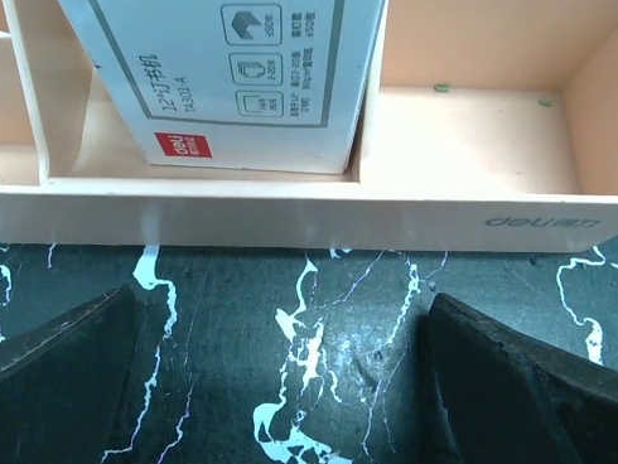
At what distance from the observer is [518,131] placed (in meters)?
0.178

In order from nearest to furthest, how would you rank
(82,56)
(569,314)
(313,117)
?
(313,117) → (82,56) → (569,314)

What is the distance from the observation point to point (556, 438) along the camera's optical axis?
81 mm

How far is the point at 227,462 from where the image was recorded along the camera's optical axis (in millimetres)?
138

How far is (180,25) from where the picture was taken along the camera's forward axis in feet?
0.277

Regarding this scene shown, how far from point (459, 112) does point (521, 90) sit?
0.026m

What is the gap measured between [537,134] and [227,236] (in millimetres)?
115

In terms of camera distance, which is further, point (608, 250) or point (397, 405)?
point (608, 250)

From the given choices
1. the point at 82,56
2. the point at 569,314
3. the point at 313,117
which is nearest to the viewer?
the point at 313,117

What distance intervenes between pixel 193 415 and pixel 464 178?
0.116m

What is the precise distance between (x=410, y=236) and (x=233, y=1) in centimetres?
9.0

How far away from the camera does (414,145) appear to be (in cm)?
17.4

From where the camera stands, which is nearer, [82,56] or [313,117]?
[313,117]

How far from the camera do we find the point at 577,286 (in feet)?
0.534

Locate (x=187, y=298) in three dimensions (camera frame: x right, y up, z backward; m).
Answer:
(-0.038, -0.021, -0.153)

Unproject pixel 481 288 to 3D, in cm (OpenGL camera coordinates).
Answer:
(5.5, -1.8, -16.0)

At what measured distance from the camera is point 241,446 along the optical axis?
140 millimetres

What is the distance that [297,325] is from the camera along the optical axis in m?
0.152

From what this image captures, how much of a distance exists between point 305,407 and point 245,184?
6.9cm

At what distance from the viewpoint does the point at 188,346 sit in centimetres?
14.8

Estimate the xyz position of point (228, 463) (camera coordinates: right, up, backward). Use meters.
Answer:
(-0.023, -0.066, -0.138)

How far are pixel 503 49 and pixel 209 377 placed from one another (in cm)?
14.0

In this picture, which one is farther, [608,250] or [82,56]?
[608,250]
